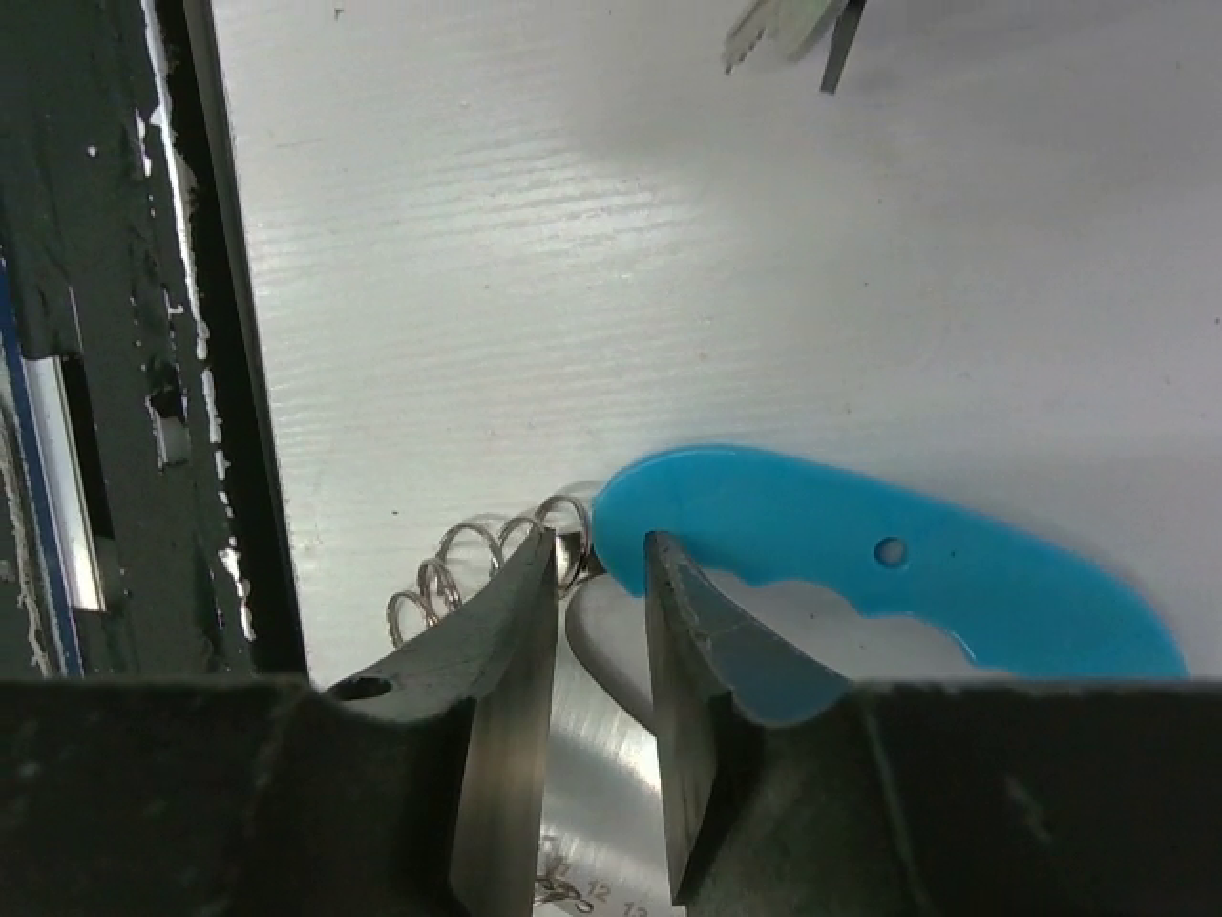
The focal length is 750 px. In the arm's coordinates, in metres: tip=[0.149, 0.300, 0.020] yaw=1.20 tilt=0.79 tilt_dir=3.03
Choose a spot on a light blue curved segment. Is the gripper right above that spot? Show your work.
Light blue curved segment: pixel (1028, 606)
Spot straight below the gripper: (612, 535)
Gap right in the picture: about 0.081 m
Gap up in the picture: about -0.008 m
Picture right, in the arm's axes = (cos(yaw), sin(yaw)) = (cos(1.20), sin(1.20)) = (0.362, 0.932)
Picture up, in the arm's axes = (-sin(yaw), cos(yaw)) = (-0.932, 0.362)
Move = gap right * picture right + gap up * picture up = 0.081 * (0.362, 0.932) + (-0.008) * (-0.932, 0.362) = (0.037, 0.073) m
Goal = tip + move = (0.149, 0.300) + (0.037, 0.073) = (0.186, 0.373) m
Distance to move = sqrt(0.037^2 + 0.073^2) = 0.082 m
Lined up (within 0.02 m)? 0.082 >= 0.02, so no
